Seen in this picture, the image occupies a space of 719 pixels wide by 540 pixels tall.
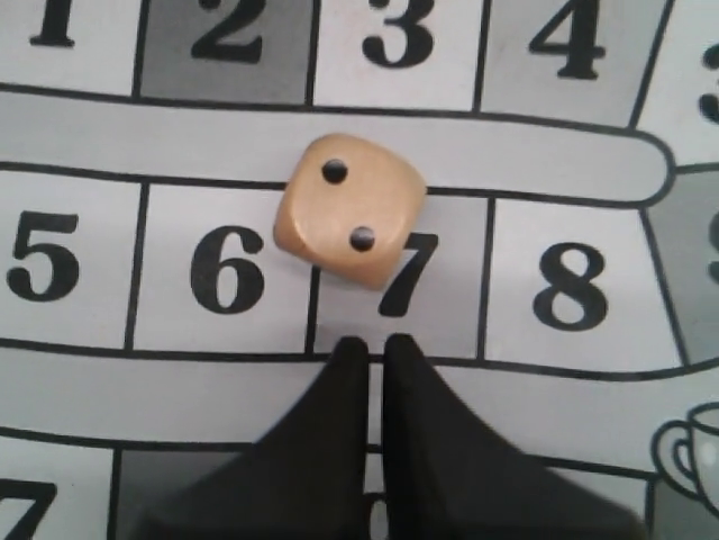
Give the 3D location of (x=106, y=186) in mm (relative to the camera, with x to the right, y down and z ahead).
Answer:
(-67, -16, 147)

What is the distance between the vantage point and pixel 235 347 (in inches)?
5.73

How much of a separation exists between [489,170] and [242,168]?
2.61 inches

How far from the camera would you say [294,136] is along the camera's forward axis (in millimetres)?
149

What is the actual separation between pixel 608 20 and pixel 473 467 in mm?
132

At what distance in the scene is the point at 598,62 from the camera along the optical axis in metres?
0.15

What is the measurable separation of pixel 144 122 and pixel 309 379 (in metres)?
0.08

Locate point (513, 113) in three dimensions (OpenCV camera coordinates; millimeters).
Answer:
(42, -36, 150)

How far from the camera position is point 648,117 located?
14.9cm

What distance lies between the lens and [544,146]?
149 mm

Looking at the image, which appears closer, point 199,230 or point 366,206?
point 366,206

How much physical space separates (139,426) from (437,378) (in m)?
0.09

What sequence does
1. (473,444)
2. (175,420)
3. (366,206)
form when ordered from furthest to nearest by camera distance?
(175,420), (366,206), (473,444)

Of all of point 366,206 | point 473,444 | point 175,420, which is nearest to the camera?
point 473,444

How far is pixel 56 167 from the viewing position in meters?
0.15

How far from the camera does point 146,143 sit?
14.8 centimetres

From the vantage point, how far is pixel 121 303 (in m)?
0.15

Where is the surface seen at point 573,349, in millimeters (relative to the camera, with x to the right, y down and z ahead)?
(57, 27, 147)

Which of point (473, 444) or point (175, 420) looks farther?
point (175, 420)

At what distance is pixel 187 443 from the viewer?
14.4 cm

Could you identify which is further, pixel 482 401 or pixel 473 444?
pixel 482 401

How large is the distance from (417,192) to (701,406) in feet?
0.32

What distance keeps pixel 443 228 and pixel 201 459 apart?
8.7cm
